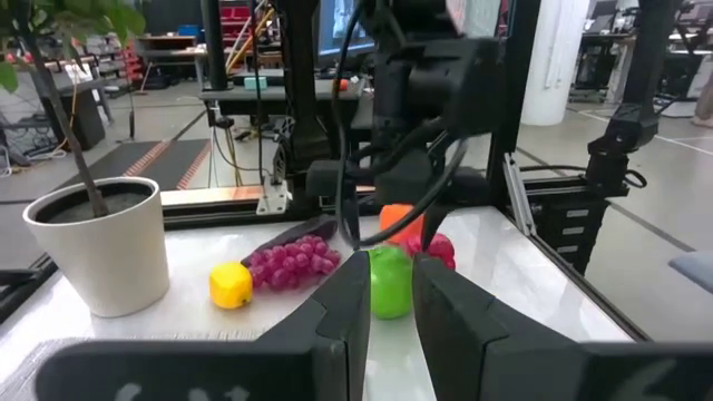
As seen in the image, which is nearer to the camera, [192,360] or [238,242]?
[192,360]

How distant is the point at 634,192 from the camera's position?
255.2 centimetres

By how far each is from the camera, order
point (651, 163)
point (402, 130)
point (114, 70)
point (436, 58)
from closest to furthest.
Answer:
point (436, 58) < point (402, 130) < point (651, 163) < point (114, 70)

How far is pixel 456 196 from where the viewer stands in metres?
0.364

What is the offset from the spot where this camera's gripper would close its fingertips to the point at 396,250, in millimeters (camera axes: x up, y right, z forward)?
(-34, 31, 305)

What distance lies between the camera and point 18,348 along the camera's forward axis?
389 mm

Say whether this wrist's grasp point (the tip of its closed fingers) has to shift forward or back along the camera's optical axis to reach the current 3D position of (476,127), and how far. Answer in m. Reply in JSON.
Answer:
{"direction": "forward", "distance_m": 0.179}

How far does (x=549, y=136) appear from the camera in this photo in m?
3.644

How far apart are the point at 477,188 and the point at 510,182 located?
29.7 centimetres

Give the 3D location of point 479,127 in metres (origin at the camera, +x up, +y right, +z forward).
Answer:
(0.062, 0.096, 0.290)

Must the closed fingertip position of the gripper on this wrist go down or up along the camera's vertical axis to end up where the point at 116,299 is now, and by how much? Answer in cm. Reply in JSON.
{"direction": "down", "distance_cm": 9.2}

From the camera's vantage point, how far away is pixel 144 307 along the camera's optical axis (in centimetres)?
44.2

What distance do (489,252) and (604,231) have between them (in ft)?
6.505

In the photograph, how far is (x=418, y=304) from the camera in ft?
0.309

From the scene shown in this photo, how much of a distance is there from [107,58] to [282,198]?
545.2cm

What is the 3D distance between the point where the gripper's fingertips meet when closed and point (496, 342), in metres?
0.053

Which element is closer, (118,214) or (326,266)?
(118,214)

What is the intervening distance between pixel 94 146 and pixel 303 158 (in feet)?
12.837

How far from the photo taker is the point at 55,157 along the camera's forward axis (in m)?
3.325

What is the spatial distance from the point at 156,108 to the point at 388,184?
5376 millimetres

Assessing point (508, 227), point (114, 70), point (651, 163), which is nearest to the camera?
point (508, 227)

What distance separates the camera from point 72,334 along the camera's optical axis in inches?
15.91

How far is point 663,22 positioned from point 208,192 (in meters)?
0.860

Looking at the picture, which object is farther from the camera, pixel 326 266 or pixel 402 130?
pixel 326 266

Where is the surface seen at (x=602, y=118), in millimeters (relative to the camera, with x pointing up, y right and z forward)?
(1011, 2873, 4241)

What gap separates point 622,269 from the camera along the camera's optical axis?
5.844 ft

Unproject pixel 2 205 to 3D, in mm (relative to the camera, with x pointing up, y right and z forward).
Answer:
(-11, -2482, 2486)
